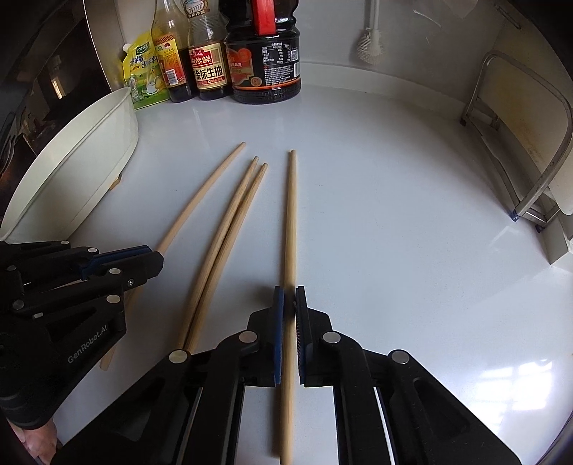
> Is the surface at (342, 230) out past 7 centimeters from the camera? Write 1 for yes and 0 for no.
1
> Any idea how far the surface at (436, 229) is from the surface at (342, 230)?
8.2 centimeters
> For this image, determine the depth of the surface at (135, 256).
10.9 centimeters
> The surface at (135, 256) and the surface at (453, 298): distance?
21.2 centimeters
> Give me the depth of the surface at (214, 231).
15.5 centimeters
